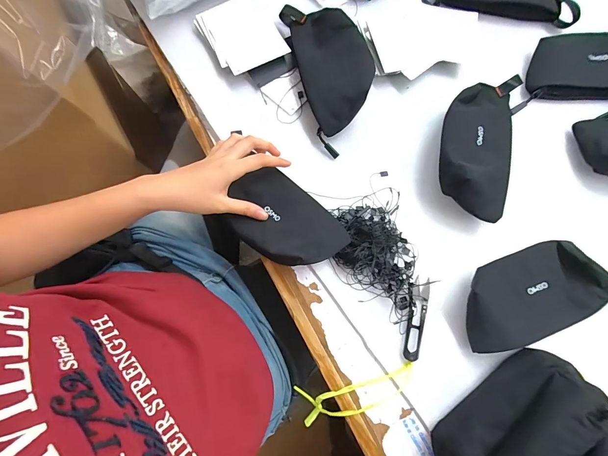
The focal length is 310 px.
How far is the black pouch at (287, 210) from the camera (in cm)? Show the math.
Edges: (233, 182), (326, 259)
True size ≈ 15.3 cm
Size in the image = √((326 − 233)² + (259 − 182)²) = 121 px
Distance = focal length × true size / size in the image = 310 × 15.3 / 121 = 39.2 cm
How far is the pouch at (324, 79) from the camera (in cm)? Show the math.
Edges: (286, 4), (336, 158)
True size ≈ 22.6 cm
Size in the image = √((336 − 286)² + (158 − 4)²) = 162 px
Distance = focal length × true size / size in the image = 310 × 22.6 / 162 = 43.2 cm
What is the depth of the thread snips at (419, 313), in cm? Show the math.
Edges: (420, 285), (412, 362)
True size ≈ 9.7 cm
Size in the image = √((420 − 412)² + (362 − 285)²) = 77 px
Distance = focal length × true size / size in the image = 310 × 9.7 / 77 = 39.1 cm
